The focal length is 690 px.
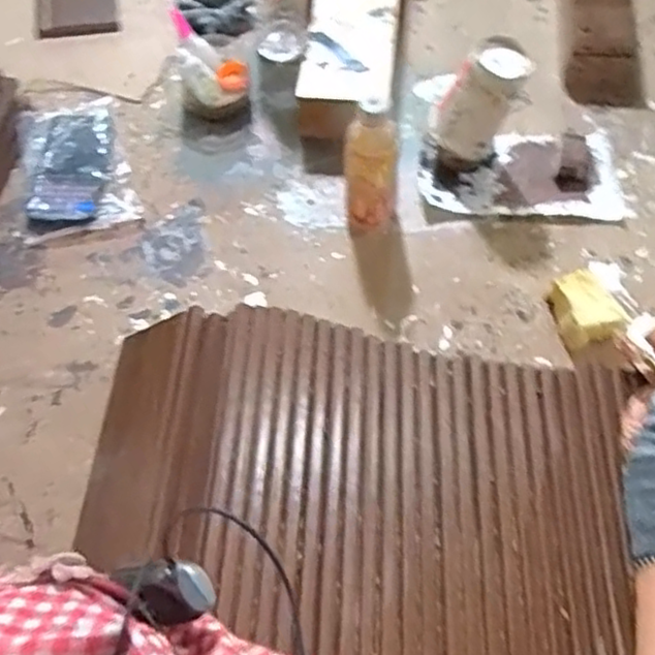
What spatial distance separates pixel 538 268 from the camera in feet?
2.572

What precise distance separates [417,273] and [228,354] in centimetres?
26.2

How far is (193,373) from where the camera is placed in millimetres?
614

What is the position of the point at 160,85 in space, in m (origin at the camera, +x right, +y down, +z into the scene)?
(-0.232, -0.337, 0.926)

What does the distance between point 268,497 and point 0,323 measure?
399 millimetres

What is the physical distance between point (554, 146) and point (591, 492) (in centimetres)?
46.8

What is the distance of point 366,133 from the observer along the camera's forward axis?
0.693 meters

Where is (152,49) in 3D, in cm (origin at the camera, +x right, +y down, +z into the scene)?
(-26.1, -41.6, 98.9)

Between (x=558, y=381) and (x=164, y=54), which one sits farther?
(x=164, y=54)

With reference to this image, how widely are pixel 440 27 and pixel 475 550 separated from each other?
2.548 ft

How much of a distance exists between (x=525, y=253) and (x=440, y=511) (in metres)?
0.362

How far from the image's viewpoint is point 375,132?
0.690 m

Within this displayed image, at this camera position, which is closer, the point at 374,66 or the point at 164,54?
the point at 374,66

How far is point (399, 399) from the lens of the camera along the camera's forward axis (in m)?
0.587

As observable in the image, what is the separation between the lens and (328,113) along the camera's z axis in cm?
85.3

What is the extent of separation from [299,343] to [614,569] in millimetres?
290

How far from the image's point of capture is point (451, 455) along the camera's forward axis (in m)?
0.566

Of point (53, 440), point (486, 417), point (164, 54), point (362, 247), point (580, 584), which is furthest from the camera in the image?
point (164, 54)

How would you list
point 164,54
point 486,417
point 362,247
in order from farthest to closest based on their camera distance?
point 164,54
point 362,247
point 486,417

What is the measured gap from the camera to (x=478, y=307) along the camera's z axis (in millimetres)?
756

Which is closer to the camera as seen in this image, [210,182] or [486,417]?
[486,417]

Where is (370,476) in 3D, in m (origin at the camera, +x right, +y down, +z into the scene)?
(0.033, 0.114, 0.554)

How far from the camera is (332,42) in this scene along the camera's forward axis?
0.868m
